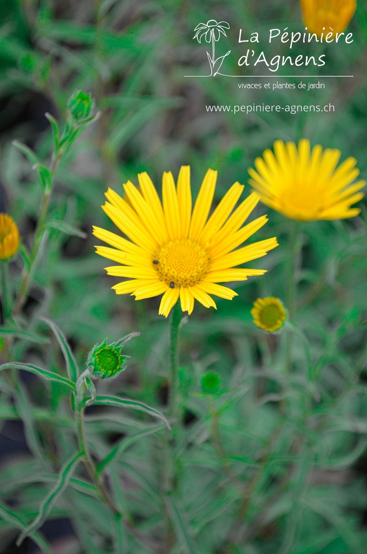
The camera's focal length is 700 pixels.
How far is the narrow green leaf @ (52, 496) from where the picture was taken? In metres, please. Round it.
Somewhere near 0.18 m.
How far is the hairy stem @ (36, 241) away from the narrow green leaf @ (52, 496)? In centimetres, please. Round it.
About 7 cm, straight-line.
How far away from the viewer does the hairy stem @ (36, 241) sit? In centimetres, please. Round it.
It's about 20 cm away.
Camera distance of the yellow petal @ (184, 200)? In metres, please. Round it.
It's 0.21 m away.
